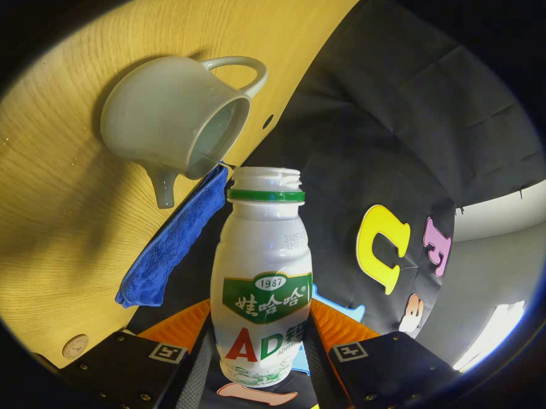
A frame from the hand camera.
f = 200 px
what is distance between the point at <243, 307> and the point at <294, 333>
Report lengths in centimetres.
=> around 4.0 centimetres
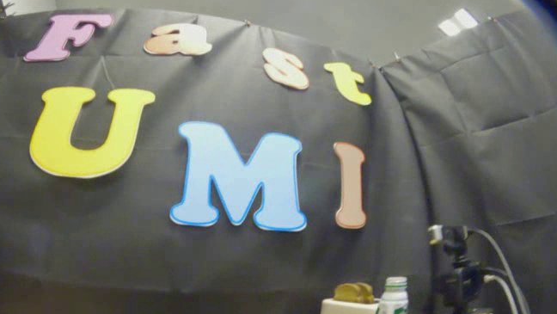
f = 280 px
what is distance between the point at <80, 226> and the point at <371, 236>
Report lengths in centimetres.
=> around 87.7 centimetres
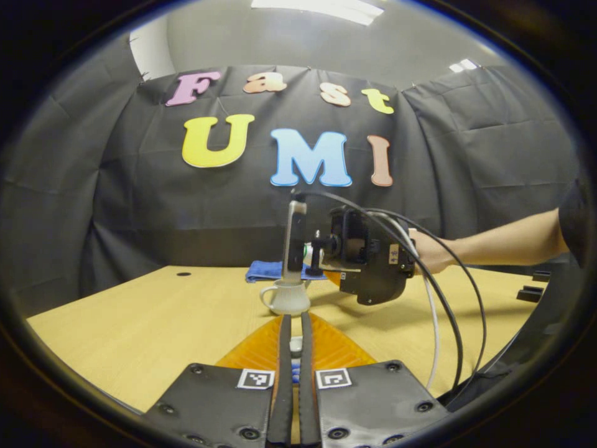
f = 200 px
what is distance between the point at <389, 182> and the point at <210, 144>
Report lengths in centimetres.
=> around 92.0 centimetres
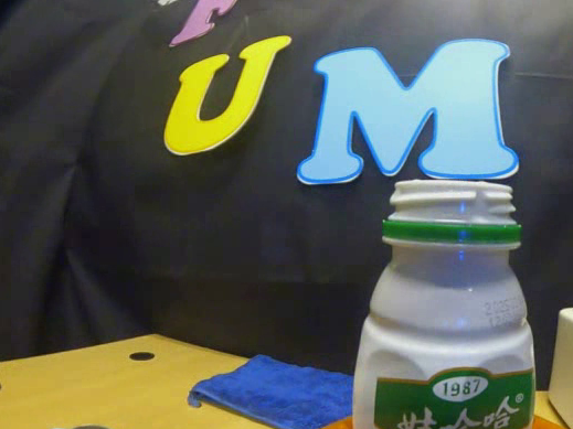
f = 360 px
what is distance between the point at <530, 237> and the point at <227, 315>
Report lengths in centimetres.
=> around 54.9 centimetres
